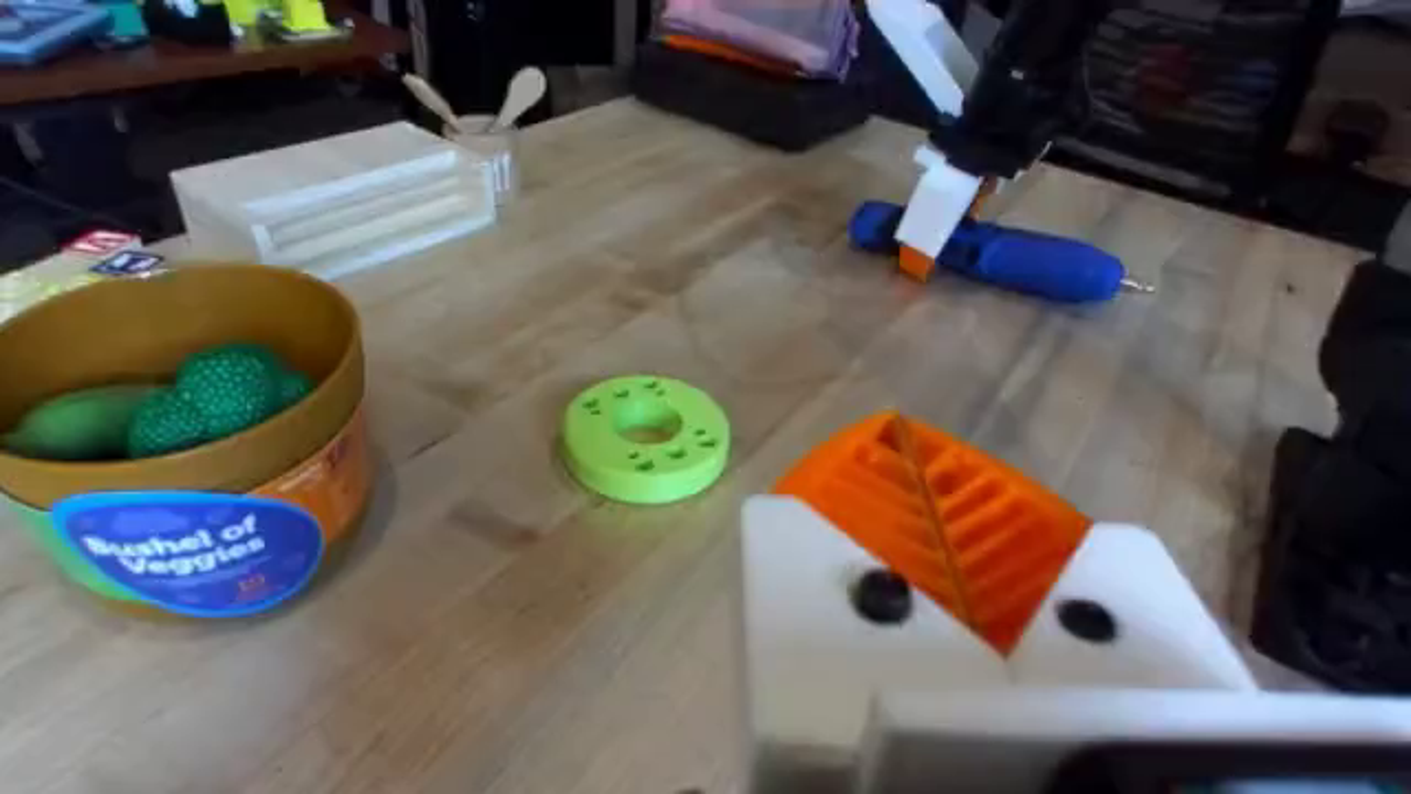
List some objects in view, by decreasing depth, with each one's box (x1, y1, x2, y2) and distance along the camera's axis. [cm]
wooden spoon: [485, 66, 547, 132]; 63.5 cm
white drawer box: [172, 121, 496, 278]; 54.5 cm
green plastic ring: [562, 375, 730, 505]; 43.1 cm
green toy vegetable: [2, 384, 161, 461]; 29.9 cm
brown toy basket: [0, 265, 370, 600]; 29.7 cm
green toy vegetable: [128, 344, 313, 457]; 28.2 cm

